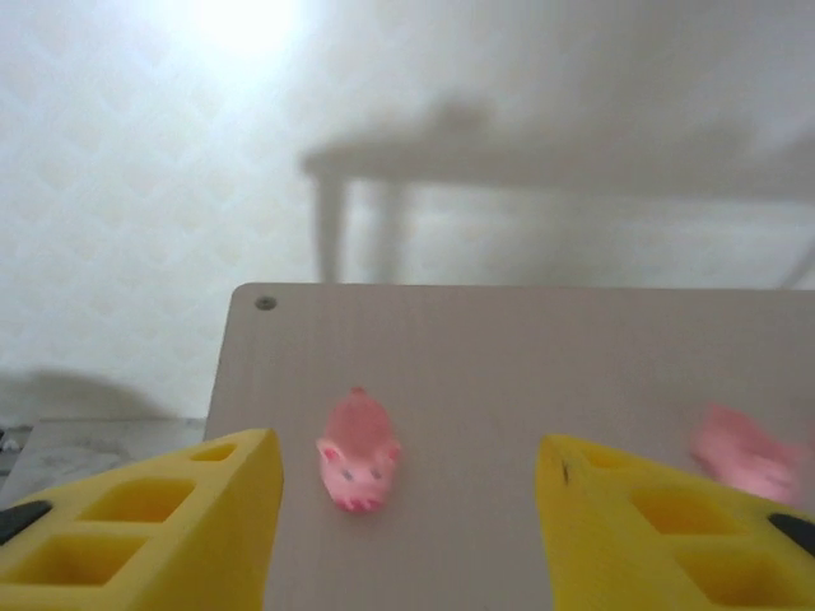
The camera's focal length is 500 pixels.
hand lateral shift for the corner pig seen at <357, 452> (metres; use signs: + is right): -0.022
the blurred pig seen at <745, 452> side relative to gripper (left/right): right
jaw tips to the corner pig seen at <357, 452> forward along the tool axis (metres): 0.075
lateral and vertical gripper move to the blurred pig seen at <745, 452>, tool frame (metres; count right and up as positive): [0.152, -0.098]
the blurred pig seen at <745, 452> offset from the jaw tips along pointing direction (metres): 0.097
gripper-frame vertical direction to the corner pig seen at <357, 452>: down
